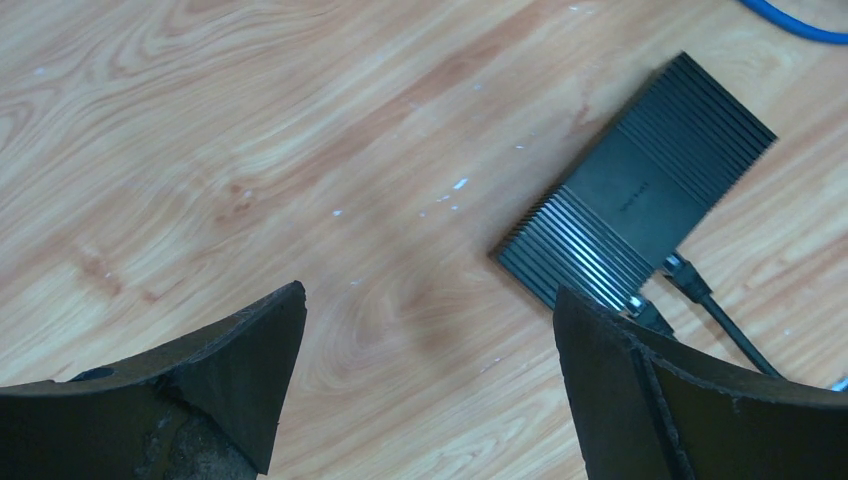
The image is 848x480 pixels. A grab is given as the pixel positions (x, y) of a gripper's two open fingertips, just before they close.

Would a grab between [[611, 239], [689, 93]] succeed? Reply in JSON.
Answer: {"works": false, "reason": "finger_hits_object"}

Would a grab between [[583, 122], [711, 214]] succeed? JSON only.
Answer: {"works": true}

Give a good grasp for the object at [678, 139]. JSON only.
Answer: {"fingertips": [[558, 146], [676, 255]]}

